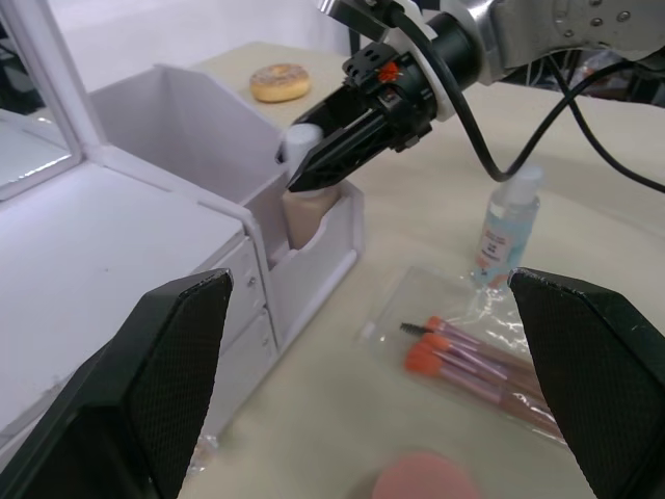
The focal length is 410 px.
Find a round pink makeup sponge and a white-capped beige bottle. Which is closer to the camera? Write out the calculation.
Round pink makeup sponge: pixel (421, 475), depth: about 20.8 cm
White-capped beige bottle: pixel (306, 208), depth: about 28.5 cm
Compare the depths: 20.8 < 28.5
Closer to the camera: round pink makeup sponge
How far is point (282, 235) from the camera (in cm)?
28.4
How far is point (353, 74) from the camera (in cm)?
24.7
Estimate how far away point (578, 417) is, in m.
0.073
